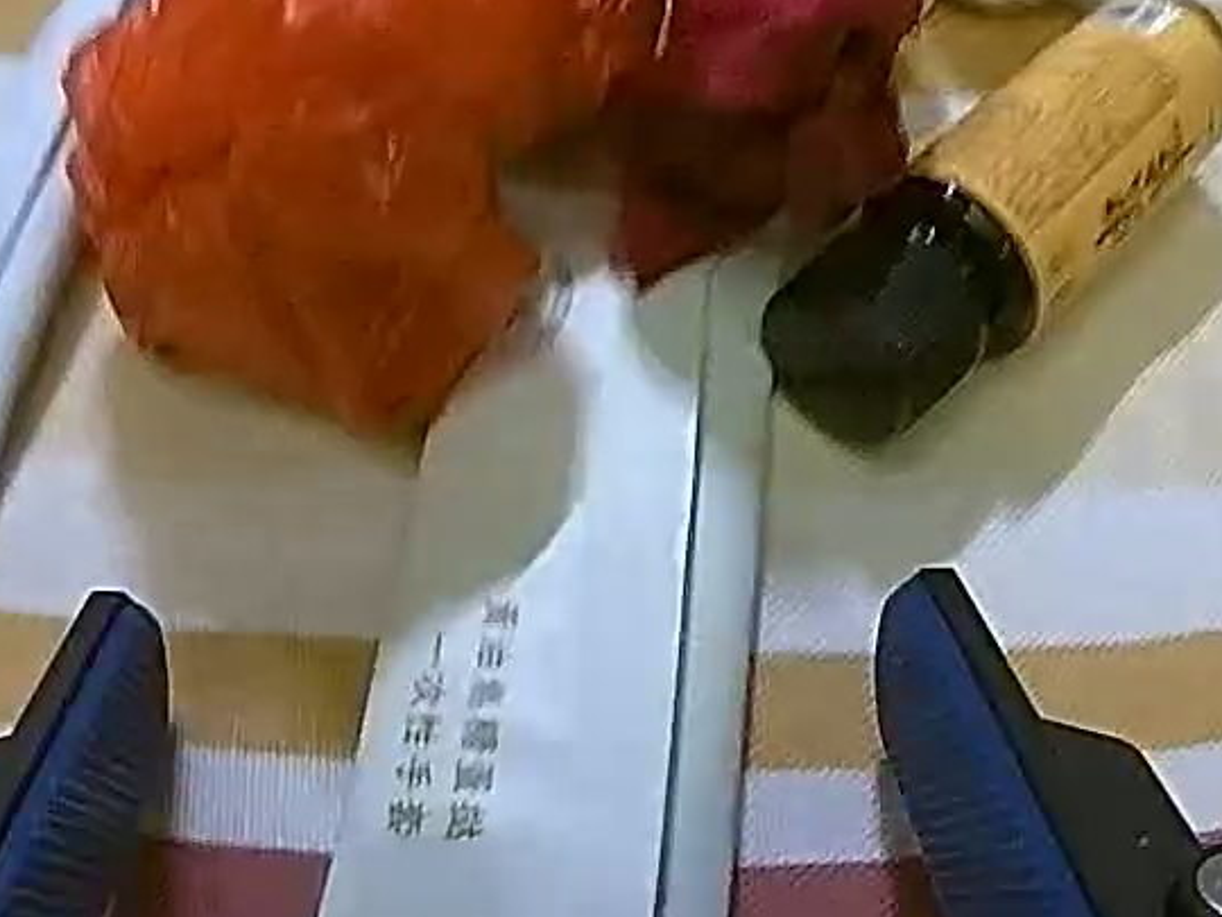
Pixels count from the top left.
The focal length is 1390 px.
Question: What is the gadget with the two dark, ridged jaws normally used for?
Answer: Gripping and picking things up

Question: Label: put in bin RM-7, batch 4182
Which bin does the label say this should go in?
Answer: RM-7

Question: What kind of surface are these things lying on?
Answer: A striped, cloth-like surface

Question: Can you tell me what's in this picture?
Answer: A gripper's two blue and black jaws reach toward a crumpled orange-red item, a yellowish container with a black cap, and a long white sleeve with printed characters, all on a striped surface.

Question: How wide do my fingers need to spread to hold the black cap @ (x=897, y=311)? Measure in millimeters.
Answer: 27 millimetres

